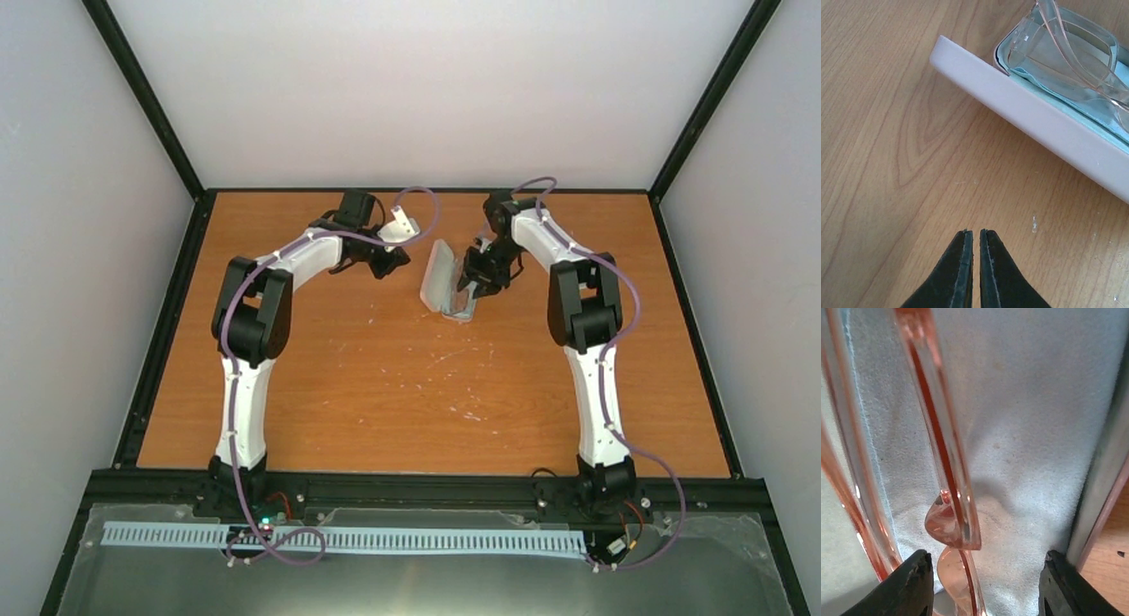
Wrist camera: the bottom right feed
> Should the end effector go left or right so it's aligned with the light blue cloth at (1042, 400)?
right
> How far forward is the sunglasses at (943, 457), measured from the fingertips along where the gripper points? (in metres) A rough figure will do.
0.01
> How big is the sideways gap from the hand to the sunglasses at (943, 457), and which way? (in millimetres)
14 left
